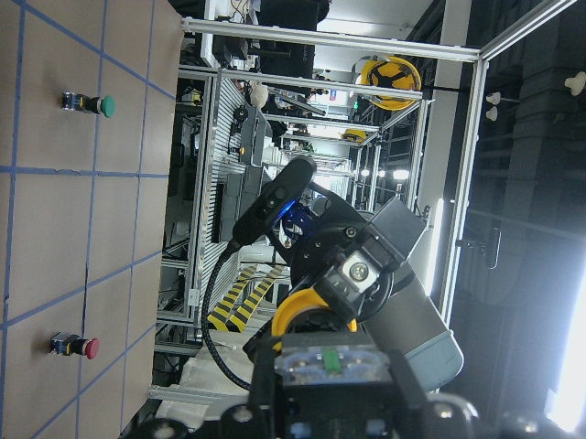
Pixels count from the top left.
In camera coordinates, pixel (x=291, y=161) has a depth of thirty-three centimetres.
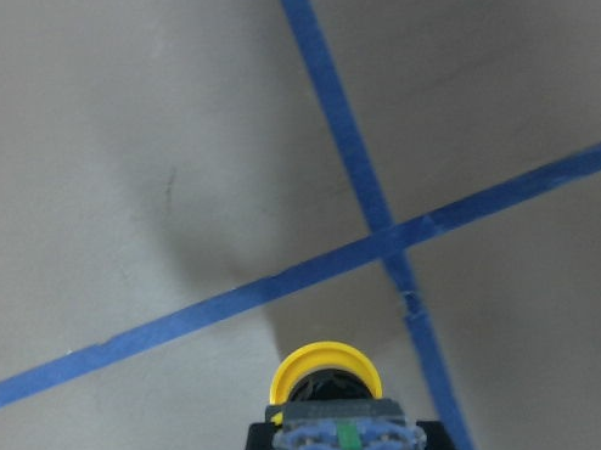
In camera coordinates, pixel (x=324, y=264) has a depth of twenty-two centimetres.
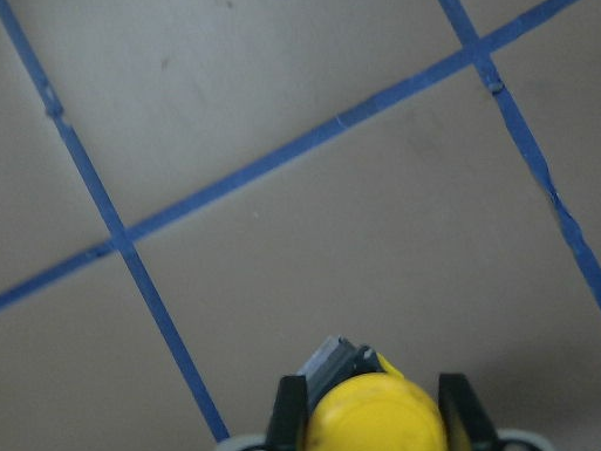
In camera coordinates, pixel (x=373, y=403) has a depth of fourteen centimetres.
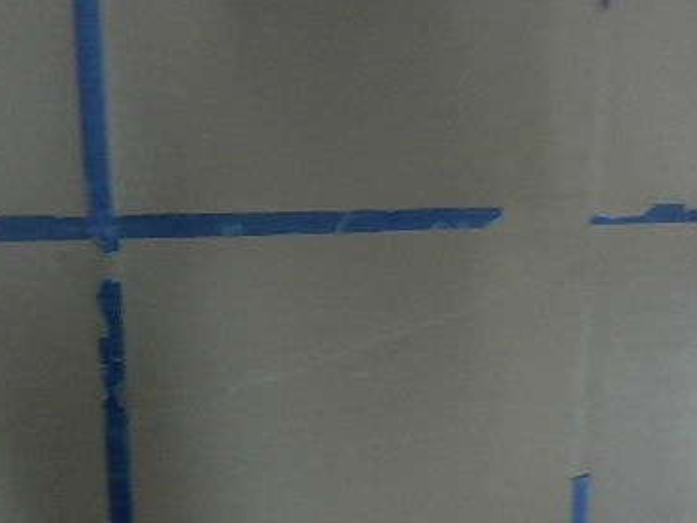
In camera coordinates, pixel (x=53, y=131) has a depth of thirty-six centimetres.
